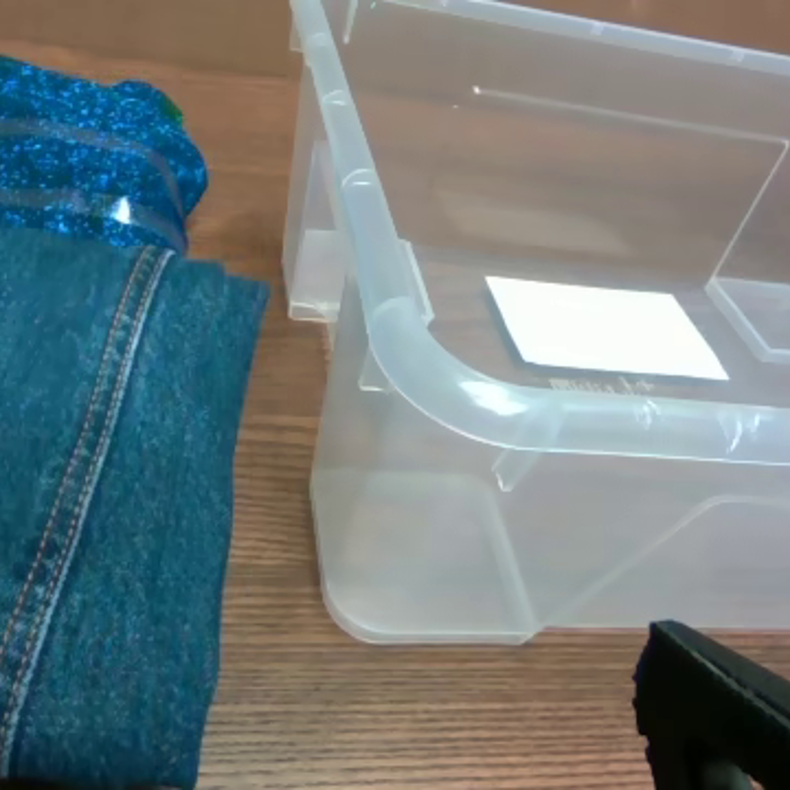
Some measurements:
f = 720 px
the white label at (606, 325) distance from fingertips: 357 mm
